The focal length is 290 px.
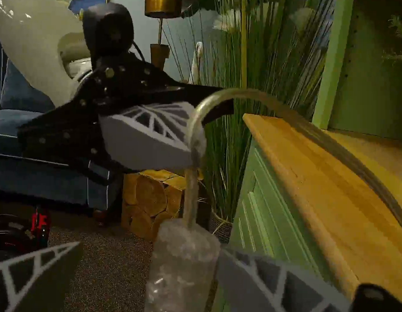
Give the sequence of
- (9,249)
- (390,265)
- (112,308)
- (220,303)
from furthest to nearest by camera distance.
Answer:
(112,308)
(9,249)
(220,303)
(390,265)

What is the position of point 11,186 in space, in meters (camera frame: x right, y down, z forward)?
(-1.021, 0.165, 1.375)

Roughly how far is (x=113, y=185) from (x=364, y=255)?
1322 mm

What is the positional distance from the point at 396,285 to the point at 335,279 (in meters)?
0.066

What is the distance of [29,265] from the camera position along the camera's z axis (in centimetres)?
8.0

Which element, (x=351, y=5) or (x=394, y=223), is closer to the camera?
(x=394, y=223)

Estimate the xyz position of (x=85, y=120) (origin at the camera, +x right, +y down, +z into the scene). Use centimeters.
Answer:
(-7.3, -2.4, 17.6)

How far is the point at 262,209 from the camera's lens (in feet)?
1.756

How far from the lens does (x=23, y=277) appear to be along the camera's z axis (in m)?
0.075

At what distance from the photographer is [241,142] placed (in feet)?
3.944

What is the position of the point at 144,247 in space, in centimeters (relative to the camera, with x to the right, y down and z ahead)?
(-27.2, 46.0, 139.0)

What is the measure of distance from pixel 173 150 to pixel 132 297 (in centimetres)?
112.4

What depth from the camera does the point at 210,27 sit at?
205.6cm

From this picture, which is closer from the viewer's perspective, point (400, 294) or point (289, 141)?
point (400, 294)

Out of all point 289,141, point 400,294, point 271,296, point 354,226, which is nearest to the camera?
point 271,296

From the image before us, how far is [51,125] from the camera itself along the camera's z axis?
162 mm

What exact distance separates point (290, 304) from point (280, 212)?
0.352 meters

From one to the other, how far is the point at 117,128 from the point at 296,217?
270mm

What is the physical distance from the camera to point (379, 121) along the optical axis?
0.647m

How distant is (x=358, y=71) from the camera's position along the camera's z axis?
626mm

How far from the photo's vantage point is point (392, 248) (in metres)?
0.220

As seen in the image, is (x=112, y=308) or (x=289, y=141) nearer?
(x=289, y=141)

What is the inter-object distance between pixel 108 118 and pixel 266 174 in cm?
40.8
